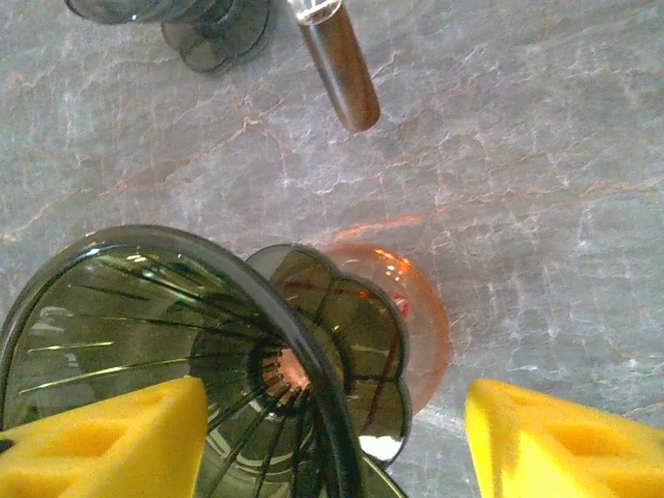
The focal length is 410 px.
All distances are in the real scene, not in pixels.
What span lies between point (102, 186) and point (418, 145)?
0.260 meters

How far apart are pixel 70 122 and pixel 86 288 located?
0.306 metres

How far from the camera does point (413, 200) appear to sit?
23.1cm

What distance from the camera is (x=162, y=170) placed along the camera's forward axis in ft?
1.002

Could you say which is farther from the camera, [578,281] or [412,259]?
[412,259]

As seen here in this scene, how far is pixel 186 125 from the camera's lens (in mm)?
297

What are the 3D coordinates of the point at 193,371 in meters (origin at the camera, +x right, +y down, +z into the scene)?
(-0.050, 0.044, 0.141)

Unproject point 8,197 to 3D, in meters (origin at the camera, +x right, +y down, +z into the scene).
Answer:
(-0.311, -0.046, 0.381)

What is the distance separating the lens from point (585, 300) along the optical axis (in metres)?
0.197

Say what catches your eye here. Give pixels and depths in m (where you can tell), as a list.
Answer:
- orange glass server (420, 322)
- olive dripper (156, 322): 0.131 m

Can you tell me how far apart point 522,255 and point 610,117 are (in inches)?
3.05

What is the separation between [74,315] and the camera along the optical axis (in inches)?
4.67

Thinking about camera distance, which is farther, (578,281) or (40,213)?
(40,213)

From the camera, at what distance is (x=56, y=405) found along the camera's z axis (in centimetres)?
12.5

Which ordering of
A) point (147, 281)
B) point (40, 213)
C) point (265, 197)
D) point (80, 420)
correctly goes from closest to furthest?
point (80, 420), point (147, 281), point (265, 197), point (40, 213)

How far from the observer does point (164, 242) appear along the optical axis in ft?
0.323

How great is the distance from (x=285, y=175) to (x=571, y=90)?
166 millimetres

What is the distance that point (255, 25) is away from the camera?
26.2 centimetres
